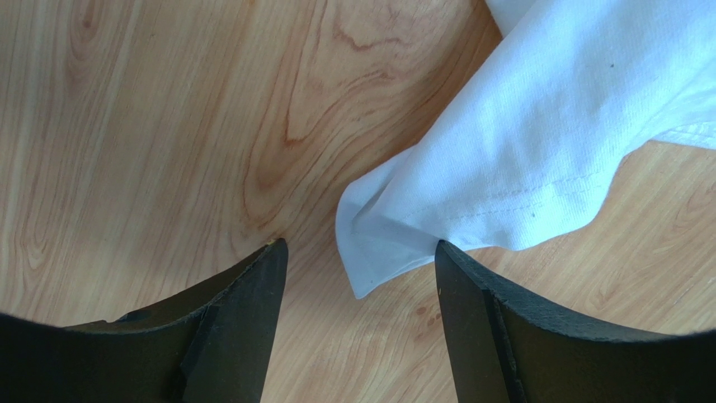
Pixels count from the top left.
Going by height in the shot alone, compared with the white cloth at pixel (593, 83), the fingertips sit lower.
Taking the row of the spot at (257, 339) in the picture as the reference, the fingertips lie above it.
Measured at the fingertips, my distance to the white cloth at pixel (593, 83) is 9.8 cm.
